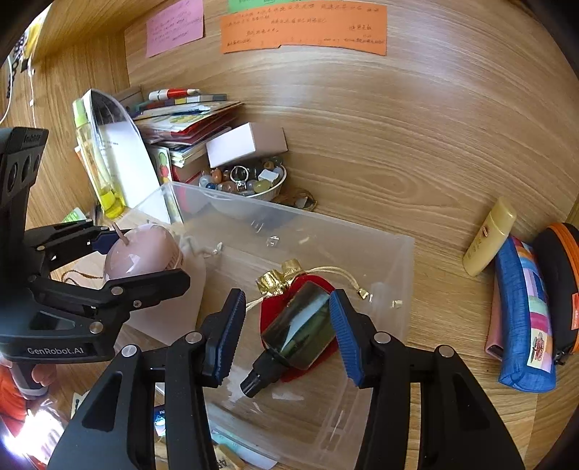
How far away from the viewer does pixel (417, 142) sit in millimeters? around 198 millimetres
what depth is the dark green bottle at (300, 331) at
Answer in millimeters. around 131 millimetres
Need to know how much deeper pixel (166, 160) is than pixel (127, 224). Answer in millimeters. around 41 millimetres
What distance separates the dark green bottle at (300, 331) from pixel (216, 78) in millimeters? around 323 millimetres
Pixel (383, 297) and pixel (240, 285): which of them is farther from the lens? pixel (240, 285)
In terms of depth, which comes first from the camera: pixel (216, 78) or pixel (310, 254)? pixel (310, 254)
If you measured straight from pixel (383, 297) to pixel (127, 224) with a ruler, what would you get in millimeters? around 253 millimetres
